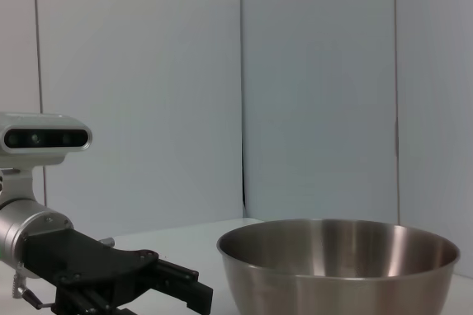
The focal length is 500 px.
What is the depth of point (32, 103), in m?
0.827
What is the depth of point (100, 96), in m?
0.881
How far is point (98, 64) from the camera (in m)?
0.876
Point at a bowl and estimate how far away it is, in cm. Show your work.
Position in the image: (303, 298)
Edges: (228, 280), (450, 280)
Span in pixels = 450 - 228 = 222 px
Actual span ~ 18.5 cm
Depth = focal length * actual span / span in pixels = 500 * 18.5 / 222 = 41.7 cm
